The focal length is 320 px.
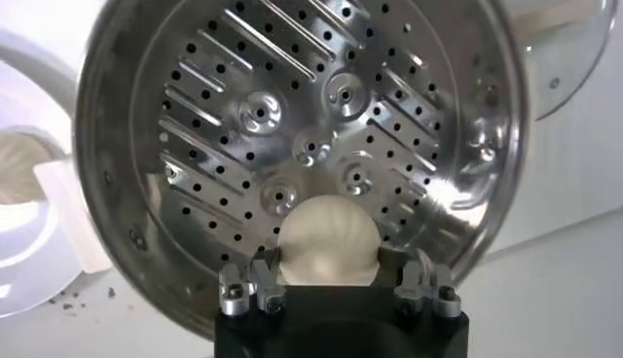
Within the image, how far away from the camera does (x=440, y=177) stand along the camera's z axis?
0.30 metres

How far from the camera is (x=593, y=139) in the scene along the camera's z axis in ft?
1.69

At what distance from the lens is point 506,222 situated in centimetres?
52.7

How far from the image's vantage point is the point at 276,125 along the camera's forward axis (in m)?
0.26

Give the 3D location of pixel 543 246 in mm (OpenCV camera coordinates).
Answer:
(385, 111, 532)

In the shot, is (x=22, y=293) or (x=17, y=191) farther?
(x=22, y=293)

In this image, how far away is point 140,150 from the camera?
0.776ft

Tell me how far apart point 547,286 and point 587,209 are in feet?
0.66

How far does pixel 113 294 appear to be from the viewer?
1.395 ft

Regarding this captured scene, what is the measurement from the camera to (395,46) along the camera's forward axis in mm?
261

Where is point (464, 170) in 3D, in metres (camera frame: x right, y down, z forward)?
(0.133, -0.009, 0.282)

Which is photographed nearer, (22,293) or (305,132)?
(305,132)

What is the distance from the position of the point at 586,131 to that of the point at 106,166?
650 mm

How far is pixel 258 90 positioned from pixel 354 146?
93 millimetres

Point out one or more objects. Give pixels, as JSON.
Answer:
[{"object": "bun", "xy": [328, 241]}]

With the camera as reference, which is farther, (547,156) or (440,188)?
(547,156)

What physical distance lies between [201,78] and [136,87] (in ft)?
0.15

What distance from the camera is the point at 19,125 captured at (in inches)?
13.35
